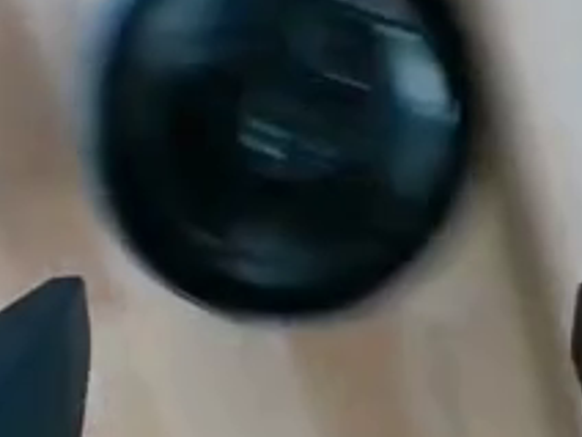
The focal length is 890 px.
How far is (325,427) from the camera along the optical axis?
0.29 meters

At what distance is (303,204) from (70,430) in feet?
0.13

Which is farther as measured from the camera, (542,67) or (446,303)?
(446,303)

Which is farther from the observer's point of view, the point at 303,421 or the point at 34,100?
the point at 303,421

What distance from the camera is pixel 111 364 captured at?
0.27 metres

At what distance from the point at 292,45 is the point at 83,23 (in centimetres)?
15.9

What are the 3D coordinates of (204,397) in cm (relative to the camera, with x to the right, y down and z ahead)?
(-2.7, 5.5, 28.1)

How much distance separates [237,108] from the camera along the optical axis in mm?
110

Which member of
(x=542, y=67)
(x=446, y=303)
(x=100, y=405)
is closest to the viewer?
(x=542, y=67)

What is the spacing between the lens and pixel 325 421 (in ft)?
0.96

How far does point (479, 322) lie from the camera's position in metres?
0.30

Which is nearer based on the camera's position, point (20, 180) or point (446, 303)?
point (20, 180)

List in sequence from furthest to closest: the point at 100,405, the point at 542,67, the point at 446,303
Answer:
1. the point at 446,303
2. the point at 100,405
3. the point at 542,67

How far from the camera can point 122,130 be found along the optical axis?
0.11 meters

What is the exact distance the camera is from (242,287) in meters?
0.12

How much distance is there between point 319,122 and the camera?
11.2 centimetres

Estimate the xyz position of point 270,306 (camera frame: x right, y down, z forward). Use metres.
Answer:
(-0.003, 0.011, 0.117)

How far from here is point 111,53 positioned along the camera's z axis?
0.11m

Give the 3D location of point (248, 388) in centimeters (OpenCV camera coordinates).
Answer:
(-1.4, 5.3, 28.5)

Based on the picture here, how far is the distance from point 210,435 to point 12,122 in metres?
0.11

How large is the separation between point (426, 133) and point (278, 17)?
2.5 cm

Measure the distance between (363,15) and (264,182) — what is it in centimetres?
2.5
